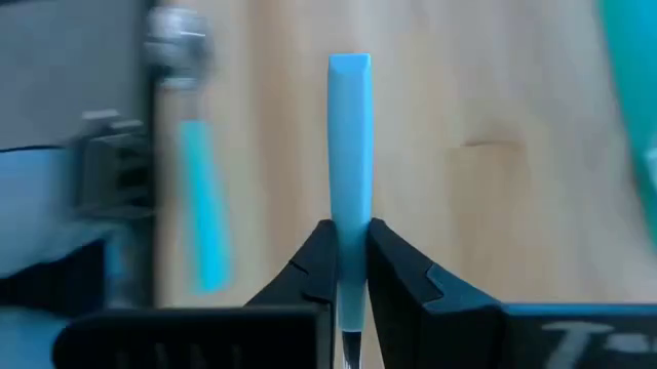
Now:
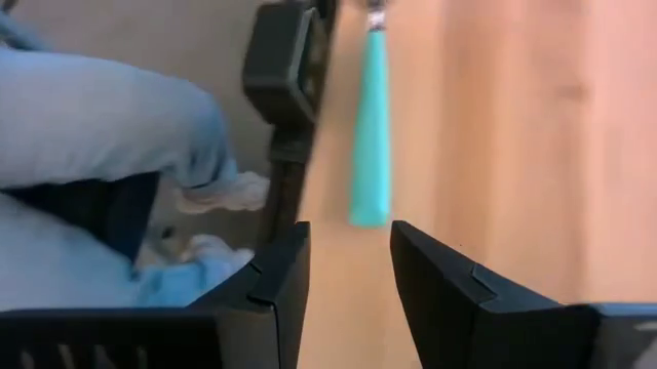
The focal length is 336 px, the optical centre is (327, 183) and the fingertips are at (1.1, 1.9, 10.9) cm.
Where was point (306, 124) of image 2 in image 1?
[142, 224]
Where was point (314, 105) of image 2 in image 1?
[149, 202]
